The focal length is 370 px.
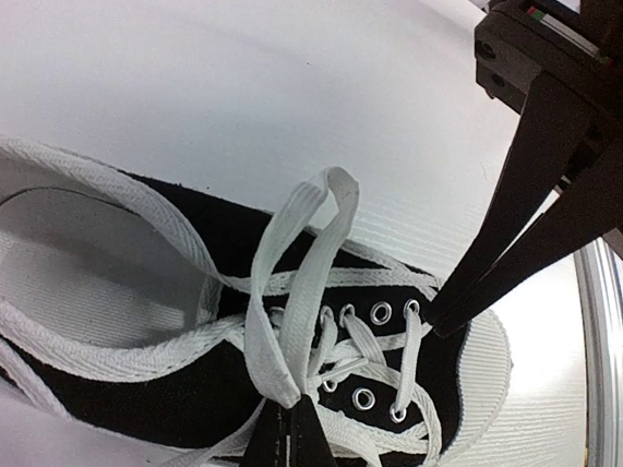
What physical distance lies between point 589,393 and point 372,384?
295 mm

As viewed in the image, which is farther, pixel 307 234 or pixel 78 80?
pixel 78 80

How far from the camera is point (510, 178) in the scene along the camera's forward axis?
91mm

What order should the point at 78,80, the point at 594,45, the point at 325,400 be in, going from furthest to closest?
1. the point at 78,80
2. the point at 325,400
3. the point at 594,45

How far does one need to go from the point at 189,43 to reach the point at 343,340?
18.8 cm

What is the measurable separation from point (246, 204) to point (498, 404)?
156mm

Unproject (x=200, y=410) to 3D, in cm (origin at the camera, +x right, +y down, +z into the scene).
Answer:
(-2.8, 4.7, 8.7)

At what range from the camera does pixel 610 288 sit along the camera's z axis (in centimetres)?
32.2

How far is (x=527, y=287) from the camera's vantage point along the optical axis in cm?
25.8

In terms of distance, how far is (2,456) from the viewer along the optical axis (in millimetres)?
88

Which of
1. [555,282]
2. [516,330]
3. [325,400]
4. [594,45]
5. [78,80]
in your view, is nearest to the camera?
[594,45]

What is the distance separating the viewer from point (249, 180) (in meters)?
0.181

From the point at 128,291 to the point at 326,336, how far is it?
0.211ft

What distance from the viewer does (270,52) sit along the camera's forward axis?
22.2 centimetres

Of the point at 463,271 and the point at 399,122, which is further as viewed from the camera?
the point at 399,122

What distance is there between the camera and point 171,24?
19.5 centimetres

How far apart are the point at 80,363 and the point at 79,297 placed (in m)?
0.043

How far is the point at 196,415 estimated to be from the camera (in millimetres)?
86

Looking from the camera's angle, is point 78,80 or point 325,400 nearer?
point 325,400

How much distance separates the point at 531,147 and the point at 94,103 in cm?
18.6

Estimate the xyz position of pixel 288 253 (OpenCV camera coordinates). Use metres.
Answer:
(-0.006, 0.006, 0.106)

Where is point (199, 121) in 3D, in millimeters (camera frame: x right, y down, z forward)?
(-58, -58, 180)

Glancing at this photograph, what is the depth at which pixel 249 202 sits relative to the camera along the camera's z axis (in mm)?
176
